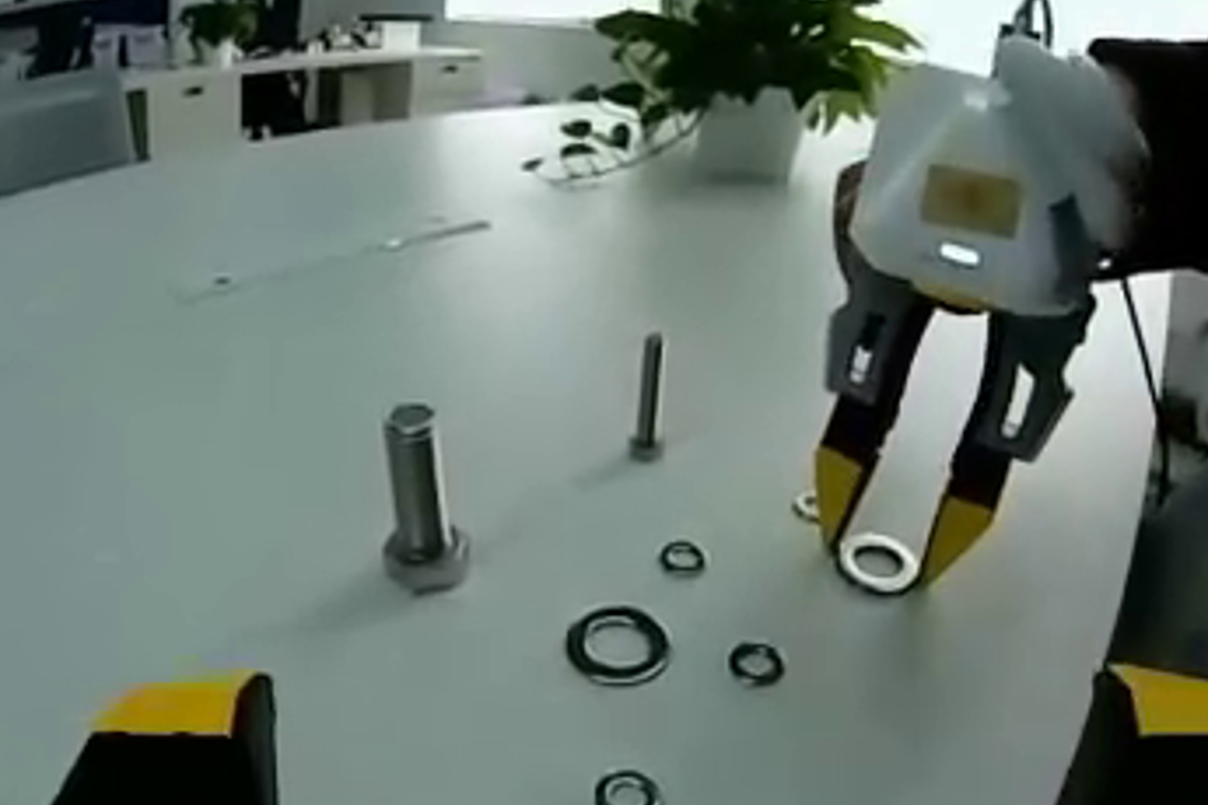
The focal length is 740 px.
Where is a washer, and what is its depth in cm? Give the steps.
Location: (593, 624)
Endpoints: (565, 645), (670, 645)
Apparent size = 670 − 565 = 105 px
True size ≈ 3.6 cm
Distance from the camera = focal length × true size ÷ apparent size = 740 × 3.6 ÷ 105 = 25.4 cm
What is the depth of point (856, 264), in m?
0.255
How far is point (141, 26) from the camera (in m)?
3.368
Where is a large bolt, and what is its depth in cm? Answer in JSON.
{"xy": [428, 554], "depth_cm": 25.1}
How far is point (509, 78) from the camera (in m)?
3.334
